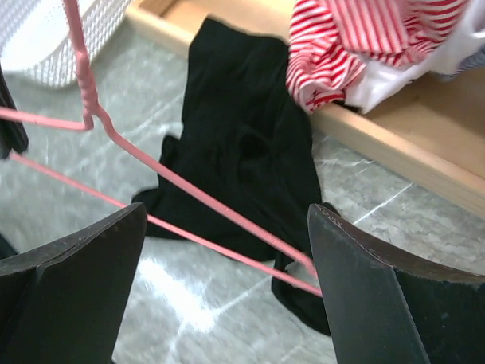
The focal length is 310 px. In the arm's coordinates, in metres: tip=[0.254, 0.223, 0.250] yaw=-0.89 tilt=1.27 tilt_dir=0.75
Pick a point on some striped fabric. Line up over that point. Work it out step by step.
Striped fabric: pixel (346, 23)
Where the gripper would land: (273, 260)
Offset right in the image ≈ 0.098 m
Offset up in the image ≈ 0.243 m
Image right, in the arm's axes = (cos(yaw), sin(yaw)) = (cos(-0.89), sin(-0.89)) = (0.629, -0.777)
Image up, in the arm's axes = (-sin(yaw), cos(yaw)) = (0.777, 0.629)
Move = offset right × image right + offset up × image up = 0.098 × (0.629, -0.777) + 0.243 × (0.777, 0.629) = (0.250, 0.077) m
New position = tip + move = (0.254, 0.223) + (0.250, 0.077) = (0.504, 0.300) m
Length of the move = √(0.250² + 0.077²) = 0.262 m
Lined up already (within 0.02 m)? 0.262 ≥ 0.02, so no
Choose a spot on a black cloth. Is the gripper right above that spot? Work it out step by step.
Black cloth: pixel (243, 148)
Where the gripper would land: (273, 260)
Offset right in the image ≈ -0.030 m
Offset up in the image ≈ 0.131 m
Image right, in the arm's axes = (cos(yaw), sin(yaw)) = (cos(-0.89), sin(-0.89)) = (0.629, -0.777)
Image up, in the arm's axes = (-sin(yaw), cos(yaw)) = (0.777, 0.629)
Move = offset right × image right + offset up × image up = -0.030 × (0.629, -0.777) + 0.131 × (0.777, 0.629) = (0.083, 0.106) m
New position = tip + move = (0.254, 0.223) + (0.083, 0.106) = (0.337, 0.329) m
Length of the move = √(0.083² + 0.106²) = 0.135 m
Lined up (within 0.02 m)? 0.135 ≥ 0.02, so no
